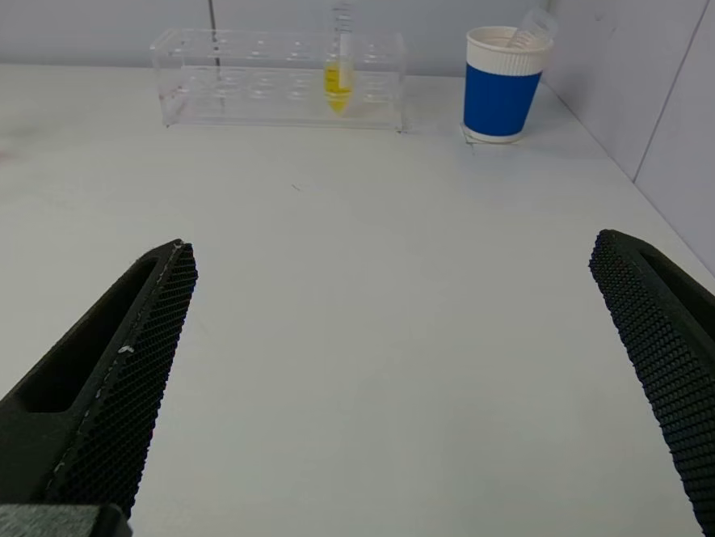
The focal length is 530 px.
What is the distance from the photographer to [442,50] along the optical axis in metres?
0.67

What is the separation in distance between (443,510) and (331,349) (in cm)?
10.4

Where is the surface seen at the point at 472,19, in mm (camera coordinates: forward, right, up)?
(646, 140, 305)

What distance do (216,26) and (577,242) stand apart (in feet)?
1.67

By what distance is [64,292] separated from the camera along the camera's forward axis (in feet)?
1.05

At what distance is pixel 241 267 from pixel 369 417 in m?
0.14

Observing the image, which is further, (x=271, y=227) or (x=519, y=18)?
(x=519, y=18)

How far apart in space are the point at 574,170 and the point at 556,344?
234mm

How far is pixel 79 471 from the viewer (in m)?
0.07

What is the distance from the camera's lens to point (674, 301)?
0.10m

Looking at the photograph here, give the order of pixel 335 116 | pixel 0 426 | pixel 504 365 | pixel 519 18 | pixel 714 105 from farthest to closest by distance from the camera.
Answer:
pixel 519 18 → pixel 335 116 → pixel 714 105 → pixel 504 365 → pixel 0 426

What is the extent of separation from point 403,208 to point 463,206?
4.8 cm

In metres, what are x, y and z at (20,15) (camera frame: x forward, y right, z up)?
(0.630, -0.407, 0.305)

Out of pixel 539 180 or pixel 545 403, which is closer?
pixel 545 403

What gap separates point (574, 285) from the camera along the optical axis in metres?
0.34

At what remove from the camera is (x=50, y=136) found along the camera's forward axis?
1.603 feet

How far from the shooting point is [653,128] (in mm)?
433

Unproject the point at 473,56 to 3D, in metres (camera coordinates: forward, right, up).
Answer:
(0.471, 0.104, 0.189)

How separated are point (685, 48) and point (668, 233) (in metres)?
0.14

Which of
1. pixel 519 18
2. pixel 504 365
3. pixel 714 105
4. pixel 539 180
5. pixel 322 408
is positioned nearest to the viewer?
pixel 322 408

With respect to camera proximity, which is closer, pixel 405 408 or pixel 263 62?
pixel 405 408

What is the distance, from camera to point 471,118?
50.9cm

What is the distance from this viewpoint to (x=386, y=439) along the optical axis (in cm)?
24.8
